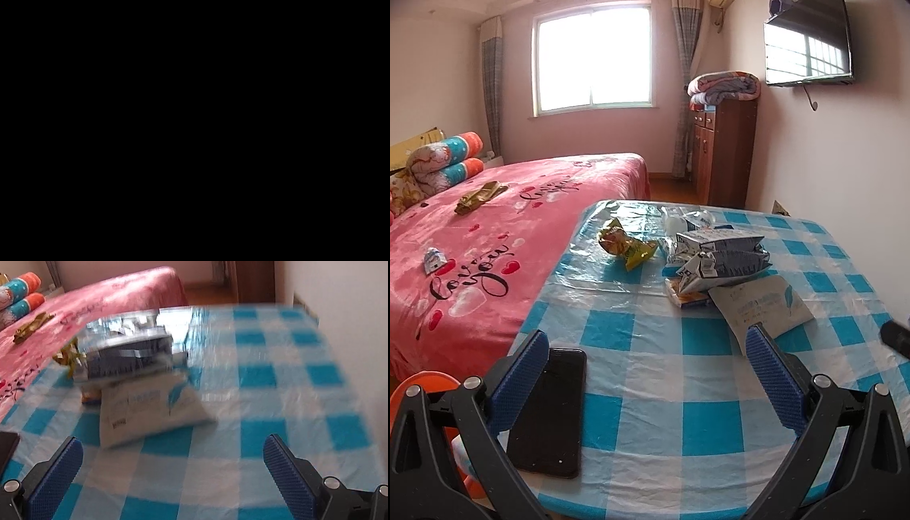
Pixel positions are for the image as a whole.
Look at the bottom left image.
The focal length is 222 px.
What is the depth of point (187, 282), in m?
2.65
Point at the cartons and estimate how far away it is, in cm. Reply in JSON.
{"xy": [130, 357], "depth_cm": 29.6}
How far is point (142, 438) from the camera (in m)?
0.27
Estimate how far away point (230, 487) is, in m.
0.20
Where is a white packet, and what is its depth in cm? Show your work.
Position in the image: (150, 413)
Endpoints: (100, 419), (198, 393)
Span in pixels = √((198 - 100)² + (419 - 393)²) = 101 px
Physical span ≈ 13.2 cm
Depth = focal length × physical span / span in pixels = 222 × 13.2 / 101 = 29.0 cm
